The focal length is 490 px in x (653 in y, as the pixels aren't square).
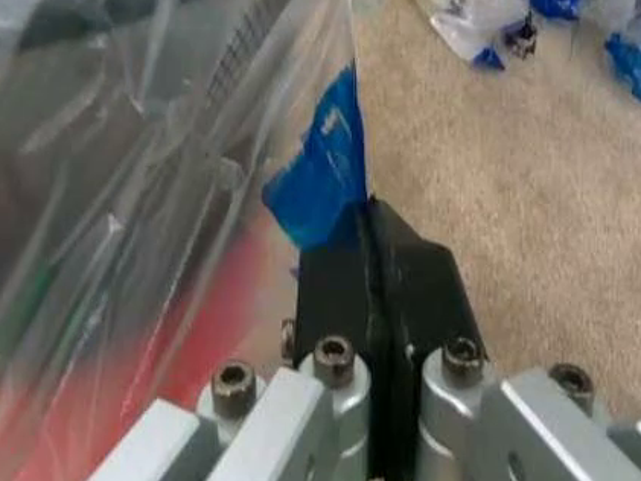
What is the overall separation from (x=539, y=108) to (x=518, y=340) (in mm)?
302

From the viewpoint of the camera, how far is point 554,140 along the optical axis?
672 millimetres

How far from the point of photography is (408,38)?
72.4 cm

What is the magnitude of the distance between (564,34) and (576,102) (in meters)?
0.12

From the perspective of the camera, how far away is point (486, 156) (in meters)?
0.64

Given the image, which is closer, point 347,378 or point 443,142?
point 347,378

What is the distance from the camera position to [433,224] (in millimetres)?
572

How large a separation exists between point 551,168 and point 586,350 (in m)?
0.20

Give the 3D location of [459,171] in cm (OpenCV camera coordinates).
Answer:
(17.4, -6.5, 61.8)

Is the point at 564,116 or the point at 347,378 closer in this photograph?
the point at 347,378

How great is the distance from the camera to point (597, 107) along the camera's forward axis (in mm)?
716

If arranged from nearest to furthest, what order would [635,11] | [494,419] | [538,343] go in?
[494,419] < [538,343] < [635,11]

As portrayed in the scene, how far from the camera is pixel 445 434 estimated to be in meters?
0.09

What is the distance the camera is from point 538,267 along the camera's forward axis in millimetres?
567

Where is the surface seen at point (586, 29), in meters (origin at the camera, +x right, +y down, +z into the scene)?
(0.435, -0.258, 0.793)

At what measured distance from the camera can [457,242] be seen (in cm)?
56.4

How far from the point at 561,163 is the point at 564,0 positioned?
264 mm

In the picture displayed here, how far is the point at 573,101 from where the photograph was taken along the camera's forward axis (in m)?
0.72

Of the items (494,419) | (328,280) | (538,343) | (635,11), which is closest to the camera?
(494,419)

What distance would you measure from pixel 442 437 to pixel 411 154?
549mm

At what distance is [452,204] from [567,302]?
0.492ft

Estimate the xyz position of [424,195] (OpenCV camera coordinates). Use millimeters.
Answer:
(124, -40, 591)
